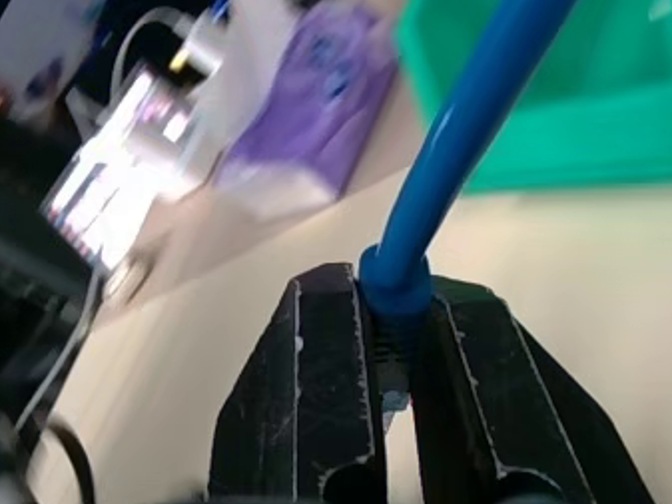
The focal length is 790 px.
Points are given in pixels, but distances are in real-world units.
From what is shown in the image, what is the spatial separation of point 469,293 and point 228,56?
0.378 meters

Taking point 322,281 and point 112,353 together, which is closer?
point 322,281

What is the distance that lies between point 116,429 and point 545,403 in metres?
0.471

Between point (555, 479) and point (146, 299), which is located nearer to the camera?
point (555, 479)

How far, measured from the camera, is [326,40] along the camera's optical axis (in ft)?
1.502

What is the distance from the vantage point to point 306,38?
1.527 feet

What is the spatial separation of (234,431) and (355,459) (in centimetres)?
1.3

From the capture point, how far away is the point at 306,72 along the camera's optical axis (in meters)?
0.446

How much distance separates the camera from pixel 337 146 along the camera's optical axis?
41.7 cm

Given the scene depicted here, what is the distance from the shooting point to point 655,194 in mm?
251

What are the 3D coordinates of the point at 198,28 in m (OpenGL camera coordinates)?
(-0.112, 0.181, -0.647)

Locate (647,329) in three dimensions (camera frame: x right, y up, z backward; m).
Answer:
(0.087, -0.022, -0.222)

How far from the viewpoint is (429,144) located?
0.262 feet

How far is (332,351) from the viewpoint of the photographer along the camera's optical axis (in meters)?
0.079

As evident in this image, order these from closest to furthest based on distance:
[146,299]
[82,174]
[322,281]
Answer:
[322,281]
[146,299]
[82,174]

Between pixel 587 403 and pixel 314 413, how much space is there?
27 millimetres

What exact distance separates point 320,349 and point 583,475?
27mm

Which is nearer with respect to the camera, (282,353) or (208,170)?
(282,353)

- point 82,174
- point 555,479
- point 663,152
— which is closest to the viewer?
point 555,479

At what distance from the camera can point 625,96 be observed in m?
0.220

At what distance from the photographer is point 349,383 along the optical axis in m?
0.075

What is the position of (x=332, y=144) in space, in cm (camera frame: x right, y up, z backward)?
(-0.2, 5.6, -41.5)

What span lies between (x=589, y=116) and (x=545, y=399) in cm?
17.7
